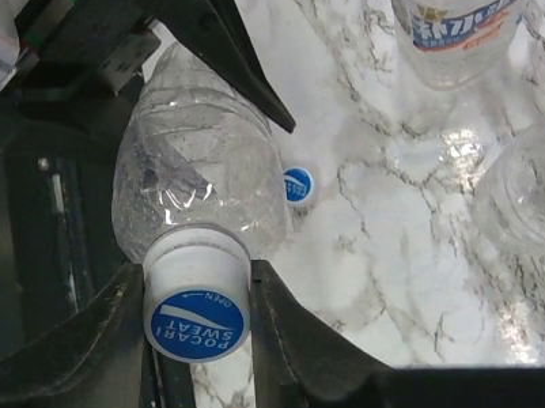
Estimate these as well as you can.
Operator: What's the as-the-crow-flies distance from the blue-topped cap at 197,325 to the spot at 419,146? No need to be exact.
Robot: Just about 30 centimetres.
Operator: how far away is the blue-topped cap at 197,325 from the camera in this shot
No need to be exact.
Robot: Maybe 13 centimetres.
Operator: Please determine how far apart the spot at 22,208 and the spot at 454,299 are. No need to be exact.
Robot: About 38 centimetres.
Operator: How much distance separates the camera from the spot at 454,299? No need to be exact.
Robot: Roughly 38 centimetres from the viewpoint.
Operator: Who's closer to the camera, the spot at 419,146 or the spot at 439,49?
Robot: I'd say the spot at 439,49.
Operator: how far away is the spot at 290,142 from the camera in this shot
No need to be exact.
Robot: Around 42 centimetres.
